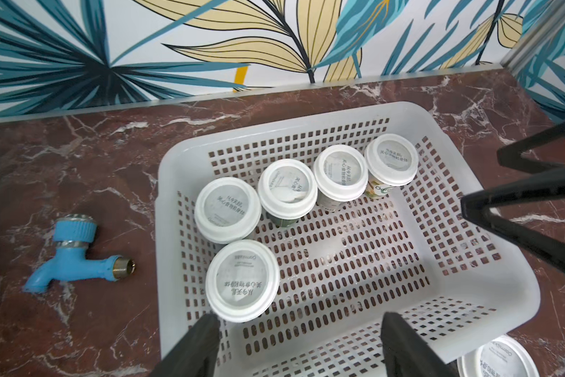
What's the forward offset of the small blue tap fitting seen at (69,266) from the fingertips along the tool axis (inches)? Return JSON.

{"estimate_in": 5.8}

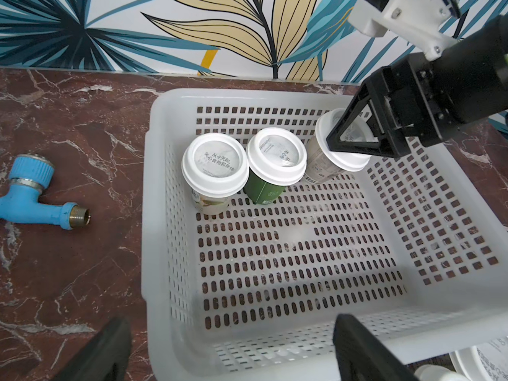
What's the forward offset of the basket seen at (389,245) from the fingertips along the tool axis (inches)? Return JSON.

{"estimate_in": 8.3}

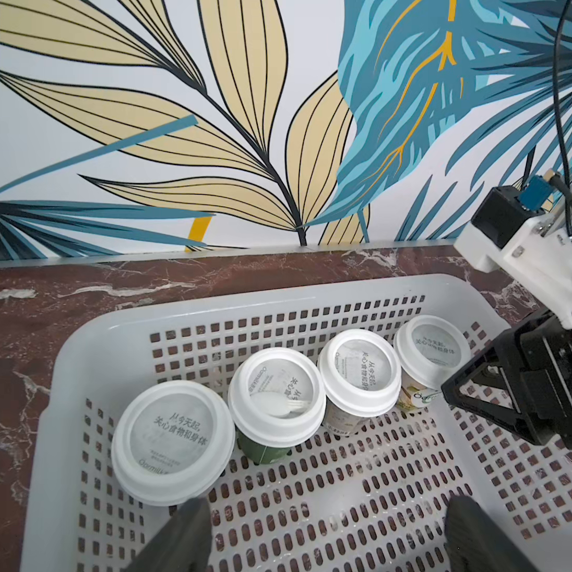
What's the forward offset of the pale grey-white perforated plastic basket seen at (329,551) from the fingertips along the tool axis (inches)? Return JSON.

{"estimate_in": 4.0}

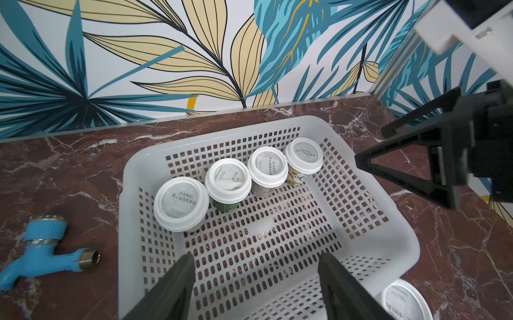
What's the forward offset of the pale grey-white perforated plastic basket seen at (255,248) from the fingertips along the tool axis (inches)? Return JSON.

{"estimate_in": 5.6}

